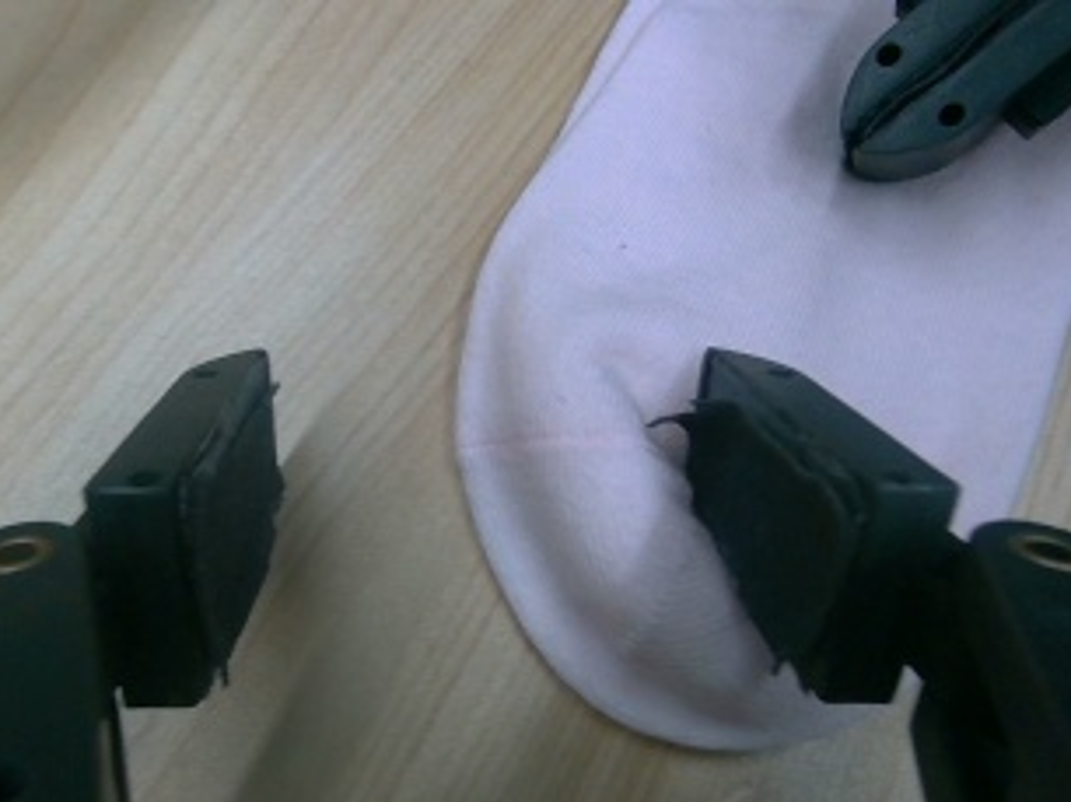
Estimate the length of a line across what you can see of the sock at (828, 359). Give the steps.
True size ~ 8.1 cm
Opposite edges: (503, 229), (1032, 442)
Size in the image = sqrt((1032 - 503)**2 + (442 - 229)**2) = 570 px
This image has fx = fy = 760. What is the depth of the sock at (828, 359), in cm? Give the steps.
Depth = focal length * true size / size in the image = 760 * 8.1 / 570 = 10.8 cm
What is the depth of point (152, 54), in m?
0.136
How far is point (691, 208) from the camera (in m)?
0.113
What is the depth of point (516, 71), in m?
0.137
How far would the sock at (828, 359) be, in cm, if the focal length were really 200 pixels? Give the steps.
Depth = focal length * true size / size in the image = 200 * 8.1 / 570 = 2.8 cm
